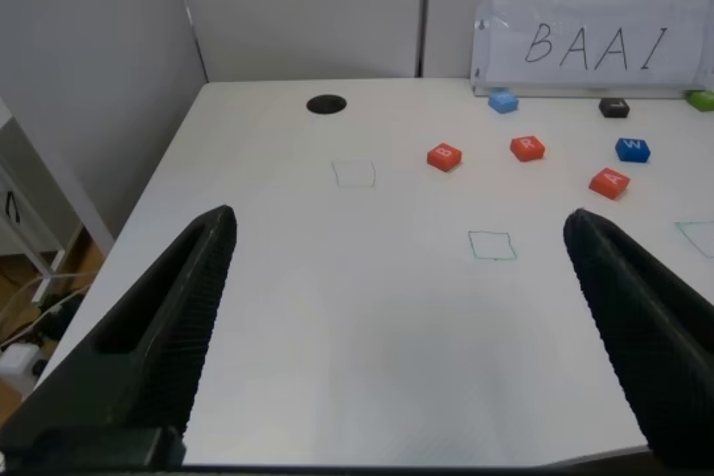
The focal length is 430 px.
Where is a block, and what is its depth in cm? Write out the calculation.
Location: (611, 183)
Endpoints: (595, 176), (623, 190)
Apparent span = √((623 - 595)² + (190 - 176)²) = 31 px
Physical span ≈ 3.2 cm
Depth = focal length · physical span / apparent span = 430 · 3.2 / 31 = 44.4 cm
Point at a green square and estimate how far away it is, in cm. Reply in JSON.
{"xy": [705, 99], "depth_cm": 59.3}
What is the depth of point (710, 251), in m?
0.41
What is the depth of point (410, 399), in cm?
31.3
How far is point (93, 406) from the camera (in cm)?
6.6
